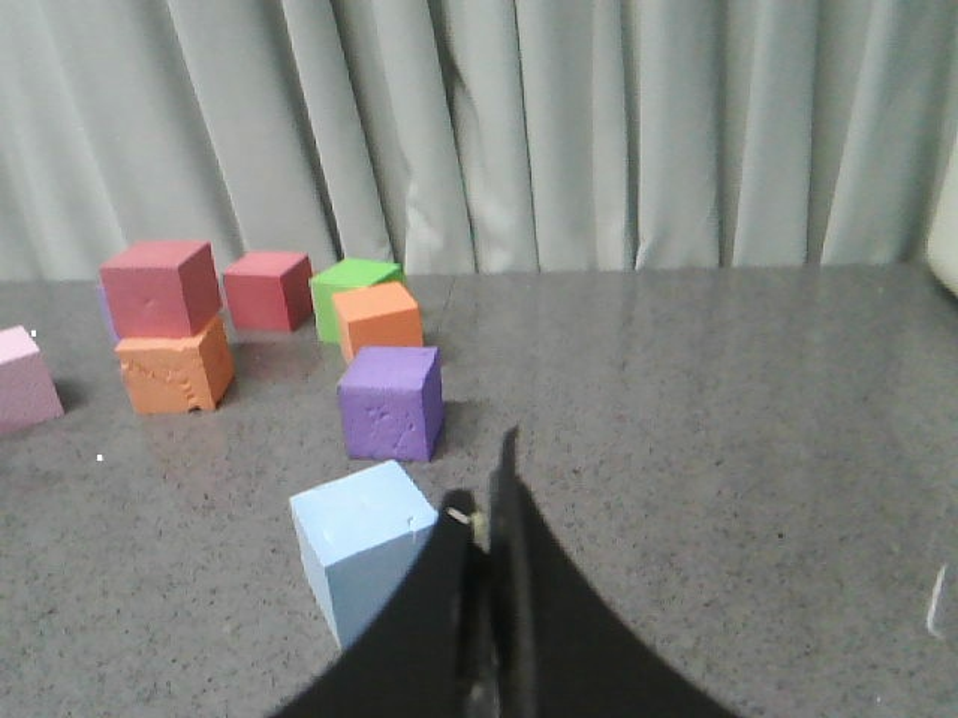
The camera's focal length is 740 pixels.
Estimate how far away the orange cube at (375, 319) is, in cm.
58.5
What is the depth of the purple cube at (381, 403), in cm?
53.0
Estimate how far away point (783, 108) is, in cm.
70.7
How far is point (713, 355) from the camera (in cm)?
62.2
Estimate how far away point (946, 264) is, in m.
0.667
